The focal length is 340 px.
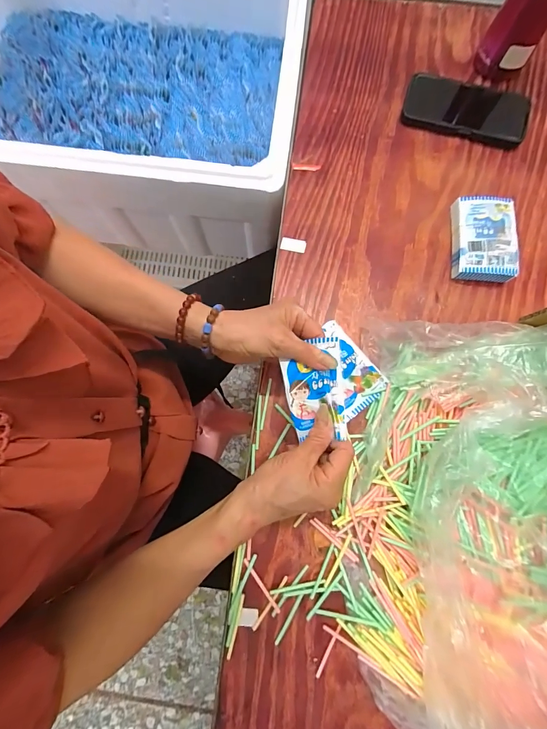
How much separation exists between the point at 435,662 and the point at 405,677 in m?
0.045

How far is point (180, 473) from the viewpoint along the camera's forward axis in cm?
41.4

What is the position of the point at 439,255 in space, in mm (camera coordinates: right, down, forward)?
(217, -142, 438)

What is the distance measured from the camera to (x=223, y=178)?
46.0 cm

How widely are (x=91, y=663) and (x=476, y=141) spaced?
2.390 ft

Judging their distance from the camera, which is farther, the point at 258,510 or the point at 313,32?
the point at 313,32

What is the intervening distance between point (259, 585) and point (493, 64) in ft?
2.433

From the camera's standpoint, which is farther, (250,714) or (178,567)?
(250,714)

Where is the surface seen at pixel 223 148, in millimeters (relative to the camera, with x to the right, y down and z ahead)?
(-89, -385, 597)

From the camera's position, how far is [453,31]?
0.512m

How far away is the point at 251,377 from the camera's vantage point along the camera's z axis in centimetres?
104.3

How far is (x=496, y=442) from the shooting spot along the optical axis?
13.46 inches

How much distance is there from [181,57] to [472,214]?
0.600 m

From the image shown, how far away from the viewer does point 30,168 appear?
46.5 cm

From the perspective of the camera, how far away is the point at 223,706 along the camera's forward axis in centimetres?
34.3

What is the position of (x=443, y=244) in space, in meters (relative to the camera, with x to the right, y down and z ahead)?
(0.223, -0.157, 0.440)

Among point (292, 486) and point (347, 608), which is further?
point (347, 608)

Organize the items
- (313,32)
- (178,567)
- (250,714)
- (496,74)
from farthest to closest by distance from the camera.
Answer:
(313,32), (496,74), (250,714), (178,567)

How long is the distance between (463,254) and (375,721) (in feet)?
1.701

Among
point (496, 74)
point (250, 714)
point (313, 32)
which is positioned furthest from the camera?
point (313, 32)

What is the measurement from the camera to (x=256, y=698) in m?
0.345

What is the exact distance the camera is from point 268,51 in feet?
2.035

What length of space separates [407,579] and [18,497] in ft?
1.161
